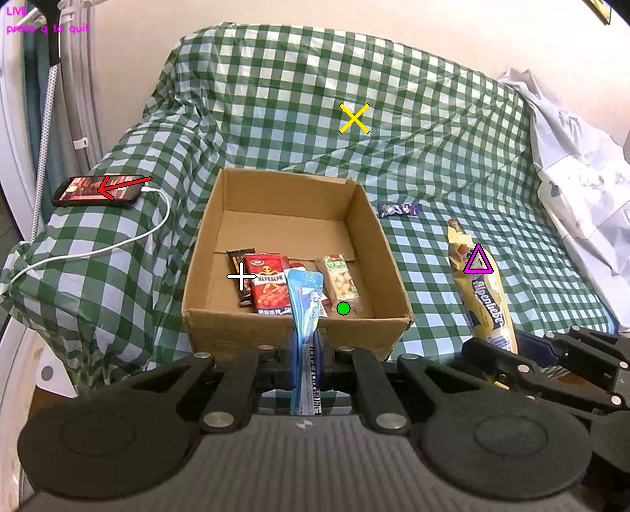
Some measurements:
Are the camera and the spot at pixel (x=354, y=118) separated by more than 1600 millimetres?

No.

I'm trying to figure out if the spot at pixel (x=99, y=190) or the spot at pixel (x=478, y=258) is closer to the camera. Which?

The spot at pixel (x=478, y=258).

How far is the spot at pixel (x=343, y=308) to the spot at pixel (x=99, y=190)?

About 420 millimetres.

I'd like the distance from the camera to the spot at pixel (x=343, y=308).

About 437 millimetres.

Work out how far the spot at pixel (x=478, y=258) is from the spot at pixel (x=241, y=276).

About 349 millimetres.

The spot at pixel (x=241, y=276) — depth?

About 441 millimetres.

